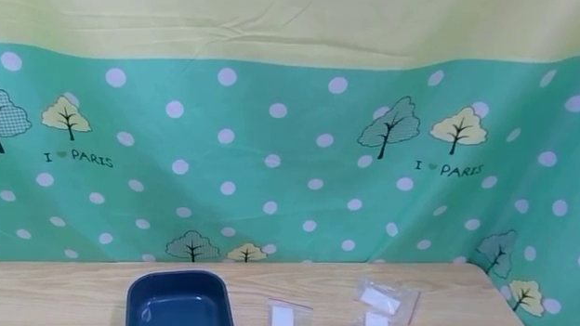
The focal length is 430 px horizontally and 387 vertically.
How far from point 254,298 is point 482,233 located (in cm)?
45.8

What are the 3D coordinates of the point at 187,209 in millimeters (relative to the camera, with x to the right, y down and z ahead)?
(-174, 87, 722)

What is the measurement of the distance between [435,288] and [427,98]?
15.01 inches

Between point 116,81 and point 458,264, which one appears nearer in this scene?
point 116,81

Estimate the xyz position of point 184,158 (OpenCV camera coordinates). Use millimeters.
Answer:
(-164, -9, 664)

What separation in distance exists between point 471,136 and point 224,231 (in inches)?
16.79

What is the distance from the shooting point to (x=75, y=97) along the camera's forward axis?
1.967 ft

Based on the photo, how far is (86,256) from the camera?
0.771 m

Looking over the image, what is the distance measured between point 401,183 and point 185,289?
0.429m

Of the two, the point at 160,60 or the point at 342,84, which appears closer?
the point at 160,60

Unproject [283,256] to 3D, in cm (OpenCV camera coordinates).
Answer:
(-1.2, 20.0, 83.7)

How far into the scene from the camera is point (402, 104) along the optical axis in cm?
72.1

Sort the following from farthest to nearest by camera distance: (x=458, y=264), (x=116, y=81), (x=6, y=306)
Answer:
(x=458, y=264)
(x=6, y=306)
(x=116, y=81)

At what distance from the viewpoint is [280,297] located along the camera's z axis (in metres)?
0.757

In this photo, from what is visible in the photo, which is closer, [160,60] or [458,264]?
[160,60]

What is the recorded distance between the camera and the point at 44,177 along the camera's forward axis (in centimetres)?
65.3

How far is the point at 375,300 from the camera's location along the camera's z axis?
782mm

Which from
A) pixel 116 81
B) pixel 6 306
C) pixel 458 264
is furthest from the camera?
pixel 458 264

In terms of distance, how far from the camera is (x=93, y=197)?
2.306 feet

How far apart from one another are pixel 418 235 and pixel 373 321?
20.7cm

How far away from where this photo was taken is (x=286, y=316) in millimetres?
718

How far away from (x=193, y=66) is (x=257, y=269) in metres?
0.438

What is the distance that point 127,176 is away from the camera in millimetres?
674
